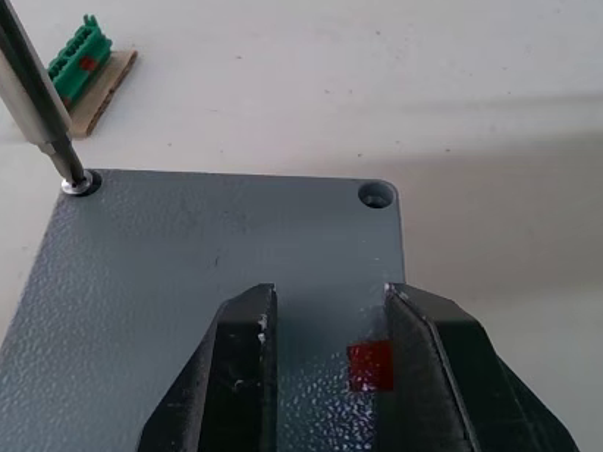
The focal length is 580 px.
### Point column 455, row 125: more than 6.7 in from the lens or not? True or false?
true

### The lid @ column 204, row 288: more than 2 in from the lens or not? True or false?
true

### Point column 542, row 24: more than 7 in from the lens or not? True or false?
true

### Point column 276, row 201: more than 8 in from the lens or not? True or false?
false

### Point column 449, row 62: more than 15 in from the lens or not? True or false?
false

### Point column 288, row 347: more than 8.4 in from the lens or not? True or false?
false

### Depth-wise, which is further back, point column 545, row 286 or point column 439, row 82? Reply in plain English.
point column 439, row 82

